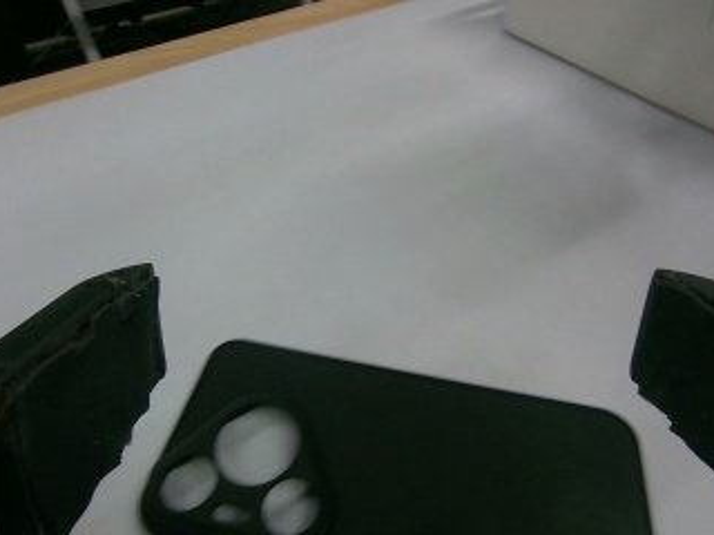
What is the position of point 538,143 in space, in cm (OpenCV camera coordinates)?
(11.3, -7.7, 30.2)

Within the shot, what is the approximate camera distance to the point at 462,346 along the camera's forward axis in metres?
0.205

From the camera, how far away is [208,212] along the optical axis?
0.262 metres

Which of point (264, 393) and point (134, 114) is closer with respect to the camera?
point (264, 393)

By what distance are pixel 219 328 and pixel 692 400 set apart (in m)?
0.175

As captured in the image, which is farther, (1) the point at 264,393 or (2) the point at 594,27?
(2) the point at 594,27

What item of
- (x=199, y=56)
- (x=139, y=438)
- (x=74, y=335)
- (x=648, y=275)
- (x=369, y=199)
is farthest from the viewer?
(x=199, y=56)

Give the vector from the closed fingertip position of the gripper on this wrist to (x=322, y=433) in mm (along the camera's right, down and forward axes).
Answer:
(-21, 52, 56)

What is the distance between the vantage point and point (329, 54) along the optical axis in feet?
1.263

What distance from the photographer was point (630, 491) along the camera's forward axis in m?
0.155

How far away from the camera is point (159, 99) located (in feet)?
1.120

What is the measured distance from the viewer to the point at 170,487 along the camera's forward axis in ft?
0.526

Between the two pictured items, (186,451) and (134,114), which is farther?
(134,114)

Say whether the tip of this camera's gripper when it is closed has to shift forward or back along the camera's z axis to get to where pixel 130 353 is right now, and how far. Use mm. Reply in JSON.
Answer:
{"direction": "back", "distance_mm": 34}

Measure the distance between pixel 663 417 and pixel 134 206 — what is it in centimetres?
26.9

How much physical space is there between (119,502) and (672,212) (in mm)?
289

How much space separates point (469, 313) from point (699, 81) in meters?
0.223

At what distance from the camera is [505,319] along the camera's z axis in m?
0.214

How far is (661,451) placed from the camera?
0.575 feet

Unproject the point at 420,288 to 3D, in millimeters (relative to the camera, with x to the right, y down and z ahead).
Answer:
(30, 10, 226)

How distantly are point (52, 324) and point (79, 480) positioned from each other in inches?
0.88

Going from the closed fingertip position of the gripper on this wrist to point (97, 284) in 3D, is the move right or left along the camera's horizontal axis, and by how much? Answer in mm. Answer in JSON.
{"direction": "left", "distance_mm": 53}

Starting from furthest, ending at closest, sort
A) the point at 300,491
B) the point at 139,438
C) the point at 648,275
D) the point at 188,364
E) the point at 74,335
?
the point at 648,275
the point at 188,364
the point at 139,438
the point at 300,491
the point at 74,335

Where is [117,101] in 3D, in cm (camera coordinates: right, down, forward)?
(-17.1, -11.9, 34.0)

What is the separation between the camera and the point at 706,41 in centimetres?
28.2

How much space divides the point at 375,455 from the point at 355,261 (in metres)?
0.099

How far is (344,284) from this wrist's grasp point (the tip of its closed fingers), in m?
0.116
